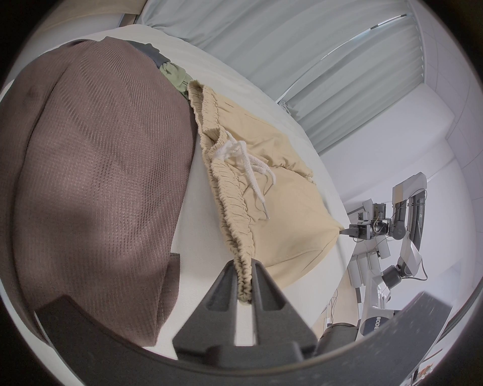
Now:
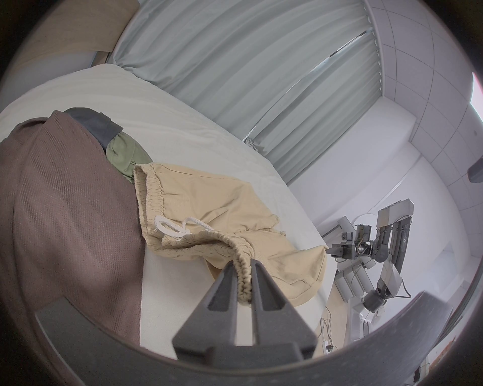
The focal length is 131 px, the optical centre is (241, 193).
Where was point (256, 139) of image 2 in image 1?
[291, 102]
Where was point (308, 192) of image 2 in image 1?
[337, 167]
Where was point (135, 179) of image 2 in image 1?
[190, 93]
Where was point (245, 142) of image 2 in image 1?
[279, 104]
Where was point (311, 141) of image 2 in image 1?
[347, 112]
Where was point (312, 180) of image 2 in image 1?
[343, 155]
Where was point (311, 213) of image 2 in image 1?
[337, 189]
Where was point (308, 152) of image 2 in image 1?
[343, 124]
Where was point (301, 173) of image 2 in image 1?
[333, 146]
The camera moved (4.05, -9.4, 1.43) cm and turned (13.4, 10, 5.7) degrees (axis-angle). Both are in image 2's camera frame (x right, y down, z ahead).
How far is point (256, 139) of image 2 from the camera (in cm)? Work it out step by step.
In image 1: (291, 102)
Lens distortion: too large to triangulate
Estimated depth: about 146.1 cm
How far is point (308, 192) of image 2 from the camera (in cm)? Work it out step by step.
In image 1: (337, 167)
Lens distortion: too large to triangulate
Estimated depth: about 211.3 cm
